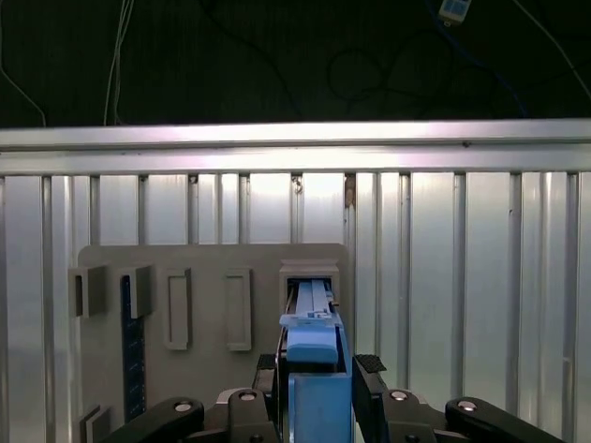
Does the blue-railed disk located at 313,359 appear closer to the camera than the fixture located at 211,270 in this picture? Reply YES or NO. YES
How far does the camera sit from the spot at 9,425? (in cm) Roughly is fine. roughly 29 cm
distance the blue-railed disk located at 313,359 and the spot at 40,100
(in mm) roughly 1354 mm
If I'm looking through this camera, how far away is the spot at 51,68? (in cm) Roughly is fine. roughly 114 cm
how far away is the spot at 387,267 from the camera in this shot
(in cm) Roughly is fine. roughly 28 cm
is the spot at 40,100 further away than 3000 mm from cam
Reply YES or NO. NO
